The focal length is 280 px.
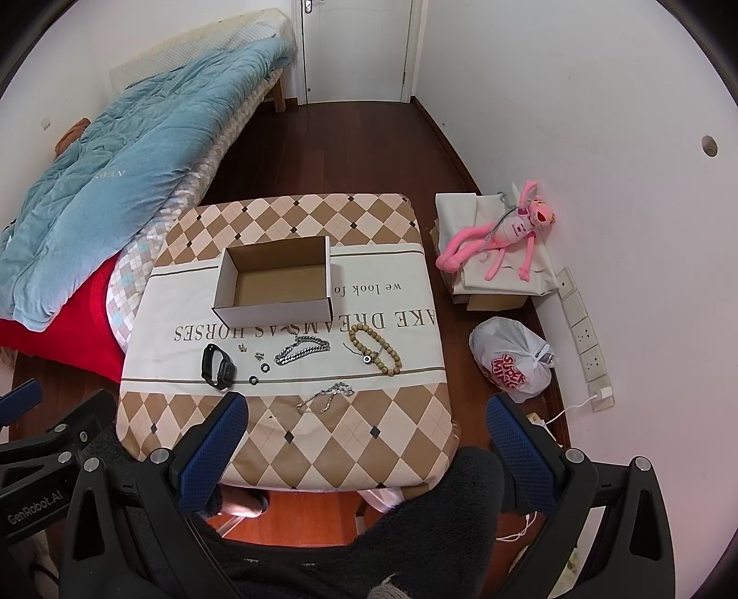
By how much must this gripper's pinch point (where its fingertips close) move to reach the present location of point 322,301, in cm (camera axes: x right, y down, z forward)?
(-6.2, -5.3, 26.5)

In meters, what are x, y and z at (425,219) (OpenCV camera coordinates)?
(0.264, -0.421, 1.203)

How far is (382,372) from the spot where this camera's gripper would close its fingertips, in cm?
28.9

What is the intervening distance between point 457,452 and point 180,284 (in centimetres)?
59.1

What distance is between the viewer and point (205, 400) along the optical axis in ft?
1.229

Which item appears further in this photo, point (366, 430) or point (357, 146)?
point (357, 146)

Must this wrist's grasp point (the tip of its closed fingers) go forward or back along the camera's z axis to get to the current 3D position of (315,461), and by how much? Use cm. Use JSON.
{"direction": "forward", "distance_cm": 21.8}

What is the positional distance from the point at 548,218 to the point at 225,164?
65.69 inches

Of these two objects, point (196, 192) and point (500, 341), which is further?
point (500, 341)

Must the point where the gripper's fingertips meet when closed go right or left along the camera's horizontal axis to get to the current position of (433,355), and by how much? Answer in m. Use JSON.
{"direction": "right", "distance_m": 0.103}

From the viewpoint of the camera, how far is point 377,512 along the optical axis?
0.660 meters

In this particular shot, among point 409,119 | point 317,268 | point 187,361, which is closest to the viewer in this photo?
point 187,361

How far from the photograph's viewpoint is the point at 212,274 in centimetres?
48.6

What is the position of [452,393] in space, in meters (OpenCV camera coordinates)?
(0.269, 0.249, 0.835)

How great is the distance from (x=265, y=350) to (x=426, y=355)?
24.9 centimetres

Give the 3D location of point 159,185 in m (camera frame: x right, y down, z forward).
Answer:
(-0.500, -0.308, 0.501)

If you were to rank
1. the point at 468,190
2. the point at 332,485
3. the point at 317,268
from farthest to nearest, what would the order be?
the point at 468,190 > the point at 317,268 > the point at 332,485

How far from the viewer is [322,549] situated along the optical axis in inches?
11.70

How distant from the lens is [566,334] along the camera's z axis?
72.9 centimetres

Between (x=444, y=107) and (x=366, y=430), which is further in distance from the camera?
(x=444, y=107)

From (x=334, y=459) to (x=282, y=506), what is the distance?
0.499m

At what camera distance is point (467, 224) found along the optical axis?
90.3cm

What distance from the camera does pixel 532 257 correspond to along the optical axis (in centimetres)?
79.4

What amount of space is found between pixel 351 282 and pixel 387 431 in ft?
0.823

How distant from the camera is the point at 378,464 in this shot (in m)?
0.349

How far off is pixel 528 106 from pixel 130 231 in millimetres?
1252

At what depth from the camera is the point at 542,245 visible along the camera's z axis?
2.600 feet
